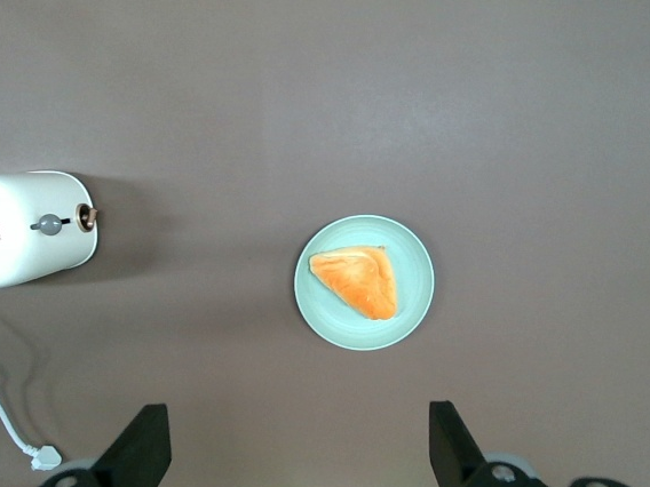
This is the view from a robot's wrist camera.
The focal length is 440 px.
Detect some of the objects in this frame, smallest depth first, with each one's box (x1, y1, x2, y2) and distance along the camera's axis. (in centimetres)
1. golden bread slice: [309, 246, 397, 320]; 61.2 cm
2. light green plate: [294, 215, 434, 351]; 64.9 cm

